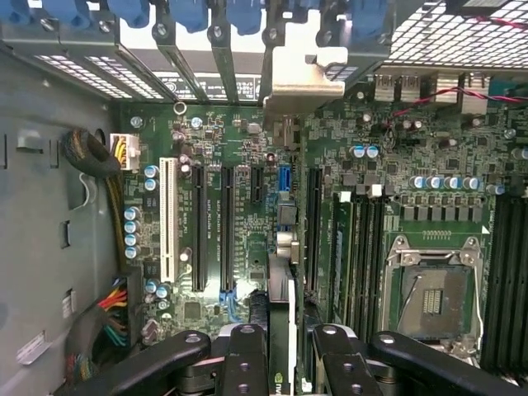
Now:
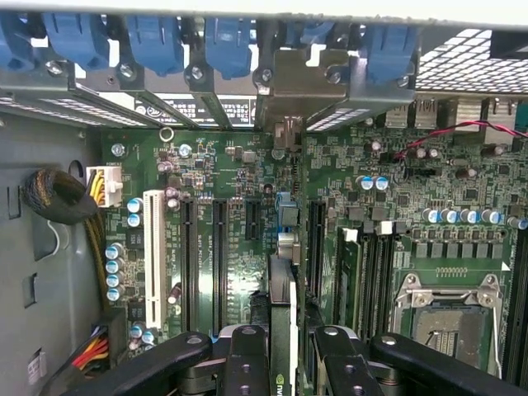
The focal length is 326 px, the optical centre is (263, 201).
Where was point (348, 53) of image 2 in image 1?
[337, 16]
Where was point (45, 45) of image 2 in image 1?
[97, 9]
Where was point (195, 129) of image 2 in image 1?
[205, 104]
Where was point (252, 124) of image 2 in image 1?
[257, 99]
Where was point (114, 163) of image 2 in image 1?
[132, 134]
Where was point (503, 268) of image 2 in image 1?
[483, 231]
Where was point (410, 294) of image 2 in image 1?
[399, 254]
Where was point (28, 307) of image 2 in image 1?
[63, 248]
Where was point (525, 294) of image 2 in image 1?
[503, 255]
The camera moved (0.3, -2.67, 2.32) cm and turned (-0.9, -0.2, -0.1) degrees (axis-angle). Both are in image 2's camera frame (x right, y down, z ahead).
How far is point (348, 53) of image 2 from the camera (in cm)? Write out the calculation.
Same point in image 1: (337, 16)
Lens distortion: small
With the camera's turn undone = (337, 16) rotated by (0.9, 0.2, 0.1) degrees = (339, 9)
Disparity in y = 9 − 53 = -44 px
Pixels from centre = 9 − 201 = -192 px
Depth = (focal length × move down − pixels from centre × move ahead) / disparity = (326 × (-2.67) − (-192) × 2.32) / (-44) = (-870.42 − (-445.44)) / (-44) = -424.98 / (-44) = 9.7 cm
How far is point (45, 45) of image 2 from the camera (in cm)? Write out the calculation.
Same point in image 1: (97, 9)
Lens distortion: small
With the camera's turn undone = (97, 9) rotated by (0.9, 0.2, 0.1) degrees = (97, 2)
Disparity in x = 97 − 45 = 52 px
Pixels from centre = 97 − 263 = -166 px
Depth = (focal length × move right − pixels from centre × move ahead) / disparity = (326 × 0.3 − (-166) × 2.32) / 52 = (97.8 − (-385.12)) / 52 = 482.92 / 52 = 9.3 cm
